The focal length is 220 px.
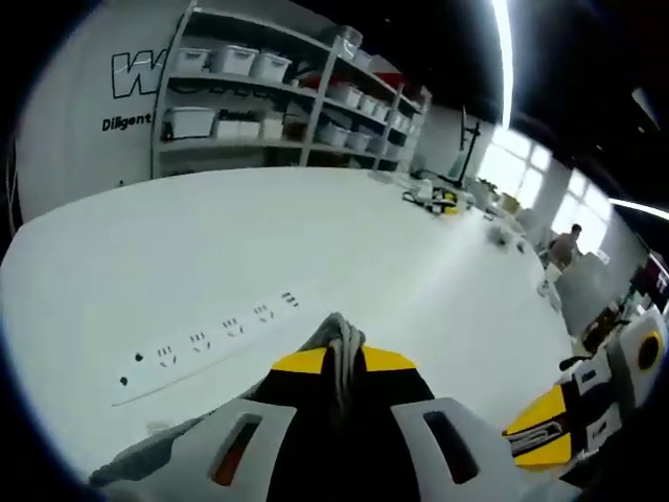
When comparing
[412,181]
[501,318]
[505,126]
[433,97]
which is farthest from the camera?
[433,97]

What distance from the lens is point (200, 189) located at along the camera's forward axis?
0.49 m

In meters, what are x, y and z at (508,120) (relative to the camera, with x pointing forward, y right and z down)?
(3.131, 3.731, -2.845)

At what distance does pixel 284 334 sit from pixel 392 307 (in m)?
0.16

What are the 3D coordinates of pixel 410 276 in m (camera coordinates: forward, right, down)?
(0.397, 0.134, 0.048)

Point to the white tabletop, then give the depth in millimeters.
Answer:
(210,261), 288 millimeters

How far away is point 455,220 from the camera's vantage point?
889 millimetres

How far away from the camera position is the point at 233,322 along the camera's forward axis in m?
0.22

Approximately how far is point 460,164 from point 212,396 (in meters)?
2.12

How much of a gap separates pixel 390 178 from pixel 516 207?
3.28 meters

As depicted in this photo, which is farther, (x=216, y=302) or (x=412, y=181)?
(x=412, y=181)

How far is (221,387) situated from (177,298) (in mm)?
128

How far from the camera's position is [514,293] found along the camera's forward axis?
1.505ft

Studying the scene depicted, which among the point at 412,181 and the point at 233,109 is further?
the point at 233,109

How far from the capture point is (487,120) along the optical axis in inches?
156.12

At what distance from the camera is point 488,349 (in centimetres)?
27.0

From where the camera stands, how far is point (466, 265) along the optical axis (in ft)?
1.68

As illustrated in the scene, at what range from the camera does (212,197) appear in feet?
1.53
